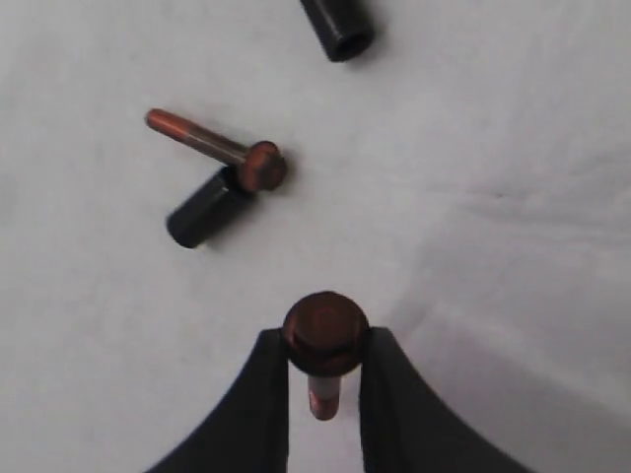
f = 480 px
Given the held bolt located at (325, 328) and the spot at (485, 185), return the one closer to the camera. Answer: the held bolt located at (325, 328)
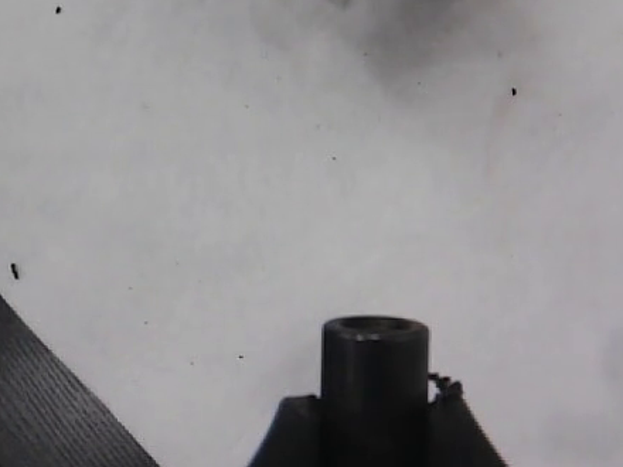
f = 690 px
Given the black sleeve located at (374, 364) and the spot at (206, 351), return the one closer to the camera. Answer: the black sleeve located at (374, 364)
